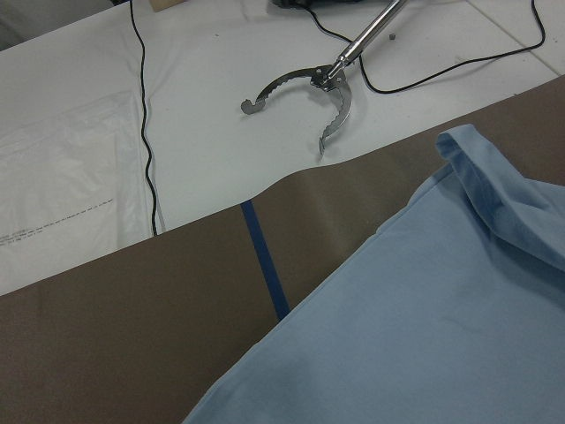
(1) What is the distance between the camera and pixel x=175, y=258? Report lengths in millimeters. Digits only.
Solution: 339
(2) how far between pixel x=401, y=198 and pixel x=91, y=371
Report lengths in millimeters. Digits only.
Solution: 269
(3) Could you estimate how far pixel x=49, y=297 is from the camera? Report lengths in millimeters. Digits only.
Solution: 342
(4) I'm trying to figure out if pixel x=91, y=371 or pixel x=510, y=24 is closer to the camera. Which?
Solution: pixel x=91, y=371
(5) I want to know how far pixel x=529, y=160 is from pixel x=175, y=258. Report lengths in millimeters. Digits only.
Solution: 296
